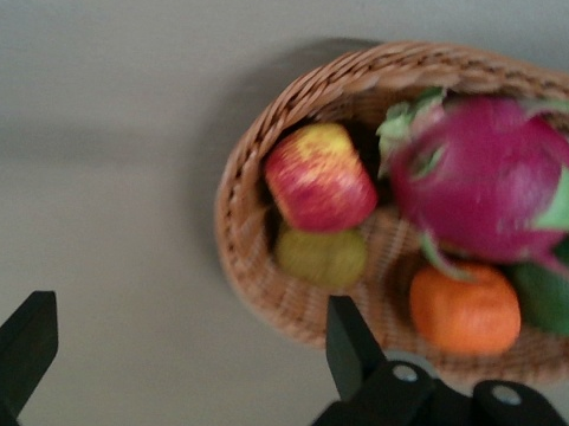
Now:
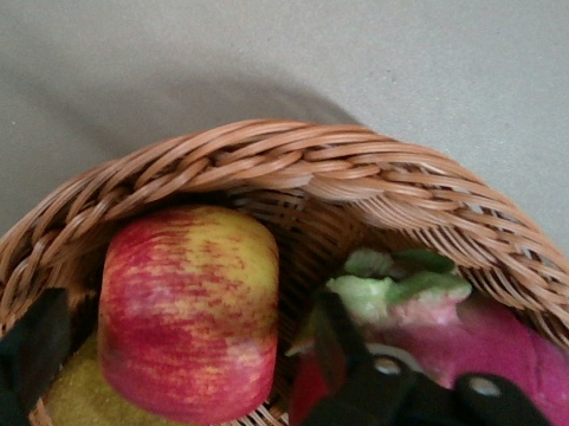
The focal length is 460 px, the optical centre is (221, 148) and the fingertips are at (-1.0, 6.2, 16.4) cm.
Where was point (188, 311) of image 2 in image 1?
[314, 175]
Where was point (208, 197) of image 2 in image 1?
[299, 123]
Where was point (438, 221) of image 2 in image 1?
[418, 73]
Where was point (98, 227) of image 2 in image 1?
[256, 165]
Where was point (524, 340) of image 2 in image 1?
[486, 105]
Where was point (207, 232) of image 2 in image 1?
[304, 139]
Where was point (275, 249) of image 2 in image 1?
[342, 130]
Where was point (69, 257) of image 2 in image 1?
[250, 185]
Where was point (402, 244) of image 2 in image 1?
[415, 91]
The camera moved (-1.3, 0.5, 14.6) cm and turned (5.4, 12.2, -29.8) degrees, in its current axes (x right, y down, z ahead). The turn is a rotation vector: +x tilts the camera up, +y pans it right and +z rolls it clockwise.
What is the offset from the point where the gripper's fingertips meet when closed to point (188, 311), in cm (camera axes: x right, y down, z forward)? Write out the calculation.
Match in image 1: (314, 175)
Lens distortion: small
With the camera's turn undone = (314, 175) rotated by (-5.4, -12.2, 29.8) degrees = (183, 234)
Parallax in y = 234 - 311 = -77 px
Pixels from centre = 234 - 148 = 86 px
Depth = (focal length × move down - pixels from centre × move ahead) / parallax = (460 × 0.5 - 86 × 14.6) / (-77) = (230 - 1255.6) / (-77) = -1025.6 / (-77) = 13.3 cm
Right of the camera = (x - centre x) × depth / focal length = (188 - 221) × 13.3 / 460 = -1.0 cm
Down from the camera = (y - centre y) × depth / focal length = (311 - 148) × 13.3 / 460 = 4.7 cm
Offset = (right, down, depth) - fingertips = (-1.0, 4.7, 13.3) - (-1.0, 6.2, 16.4) = (0.0, -1.5, -3.1) cm
Would the fingertips close on that exact spot? maybe
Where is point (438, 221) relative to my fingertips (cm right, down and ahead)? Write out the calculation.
Match in image 1: (418, 73)
Lens distortion: small
With the camera's turn undone = (418, 73) rotated by (-5.4, -12.2, 29.8) degrees = (313, 195)
Parallax in x = 313 - 438 = -125 px
Pixels from centre = 313 - 221 = 92 px
Depth = (focal length × move right - pixels from centre × move ahead) / parallax = (460 × (-1.3) - 92 × 14.6) / (-125) = (-598 - 1343.2) / (-125) = -1941.2 / (-125) = 15.5 cm
Right of the camera = (x - centre x) × depth / focal length = (438 - 221) × 15.5 / 460 = 7.3 cm
Down from the camera = (y - centre y) × depth / focal length = (221 - 148) × 15.5 / 460 = 2.5 cm
Offset = (right, down, depth) - fingertips = (7.3, 2.5, 15.5) - (-1.0, 6.2, 16.4) = (8.3, -3.7, -0.9) cm
Would the fingertips close on that exact spot? no
